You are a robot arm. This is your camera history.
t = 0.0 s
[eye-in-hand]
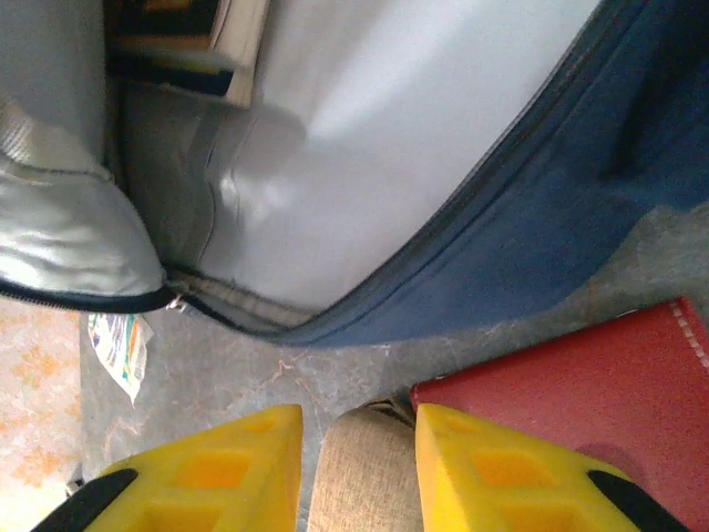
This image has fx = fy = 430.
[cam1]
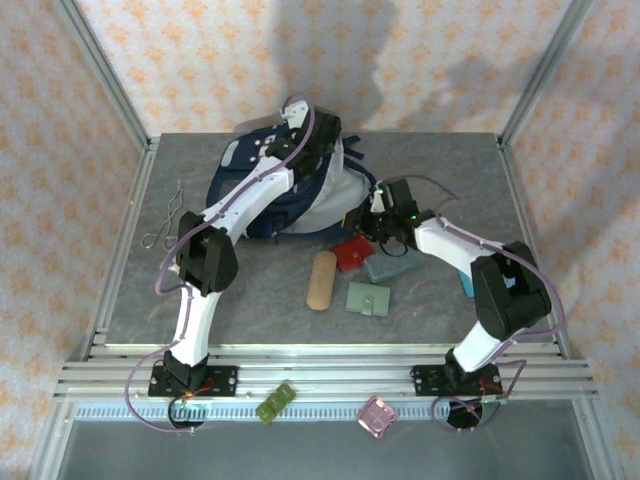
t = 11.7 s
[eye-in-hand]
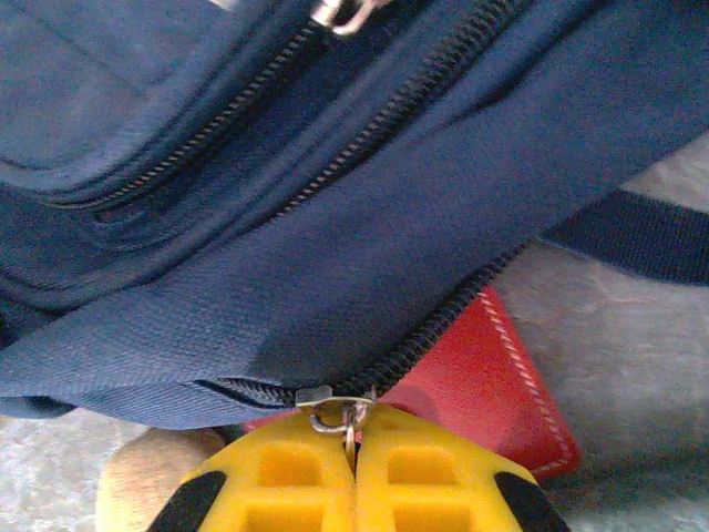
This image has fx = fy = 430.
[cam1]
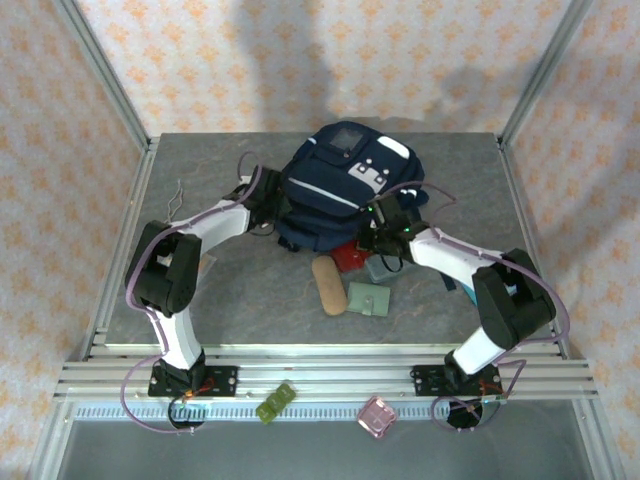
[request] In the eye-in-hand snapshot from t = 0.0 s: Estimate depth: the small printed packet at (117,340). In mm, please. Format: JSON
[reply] {"answer_mm": 449}
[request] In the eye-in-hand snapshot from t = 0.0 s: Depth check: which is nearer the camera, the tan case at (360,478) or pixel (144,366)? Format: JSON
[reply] {"answer": "tan case at (360,478)"}
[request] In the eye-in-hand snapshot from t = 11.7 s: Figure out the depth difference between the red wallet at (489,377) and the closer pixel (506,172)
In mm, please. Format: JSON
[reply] {"answer_mm": 52}
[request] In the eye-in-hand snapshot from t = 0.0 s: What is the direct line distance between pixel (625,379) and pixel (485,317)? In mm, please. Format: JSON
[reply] {"answer_mm": 46}
